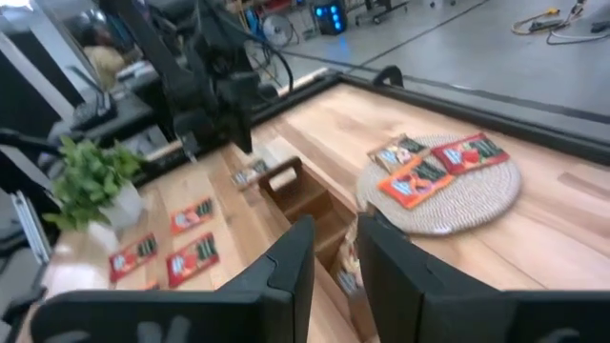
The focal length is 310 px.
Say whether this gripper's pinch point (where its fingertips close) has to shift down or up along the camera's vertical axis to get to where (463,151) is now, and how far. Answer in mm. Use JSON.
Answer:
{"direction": "up", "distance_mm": 49}

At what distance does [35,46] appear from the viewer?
11.864ft

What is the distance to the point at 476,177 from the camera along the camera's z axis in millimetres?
379

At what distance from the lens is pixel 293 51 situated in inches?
188.37

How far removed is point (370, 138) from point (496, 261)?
0.978 feet

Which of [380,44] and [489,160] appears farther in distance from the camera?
[380,44]

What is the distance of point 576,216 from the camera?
1.006 ft

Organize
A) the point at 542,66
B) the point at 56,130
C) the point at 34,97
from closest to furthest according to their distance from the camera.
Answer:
1. the point at 56,130
2. the point at 542,66
3. the point at 34,97

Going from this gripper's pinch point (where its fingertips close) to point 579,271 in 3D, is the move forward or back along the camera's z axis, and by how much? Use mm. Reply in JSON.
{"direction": "forward", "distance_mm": 157}

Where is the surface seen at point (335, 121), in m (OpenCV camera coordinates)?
(0.059, -0.107, 0.642)

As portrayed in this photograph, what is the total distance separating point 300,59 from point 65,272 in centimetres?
414.2

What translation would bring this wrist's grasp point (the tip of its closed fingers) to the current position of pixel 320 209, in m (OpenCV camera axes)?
(0.008, 0.028, 0.291)

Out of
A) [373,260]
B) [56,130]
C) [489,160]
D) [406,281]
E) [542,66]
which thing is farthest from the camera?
[542,66]

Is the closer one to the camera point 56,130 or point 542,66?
point 56,130

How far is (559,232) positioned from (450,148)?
0.546 feet

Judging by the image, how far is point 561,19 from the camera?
2672 mm

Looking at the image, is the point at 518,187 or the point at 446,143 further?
the point at 446,143

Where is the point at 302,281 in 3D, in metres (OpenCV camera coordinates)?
(-0.001, 0.025, 0.070)

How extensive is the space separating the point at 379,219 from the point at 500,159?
0.204 metres

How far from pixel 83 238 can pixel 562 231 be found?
0.742 m

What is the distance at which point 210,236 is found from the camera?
0.468m

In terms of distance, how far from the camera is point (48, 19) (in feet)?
12.050

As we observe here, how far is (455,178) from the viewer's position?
39.0 centimetres

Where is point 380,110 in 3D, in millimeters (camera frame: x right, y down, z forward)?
(147, -123, 615)

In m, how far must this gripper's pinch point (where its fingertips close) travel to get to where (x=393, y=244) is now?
0.030

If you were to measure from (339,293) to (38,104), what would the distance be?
4301 millimetres

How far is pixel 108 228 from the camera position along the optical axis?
1.861 ft
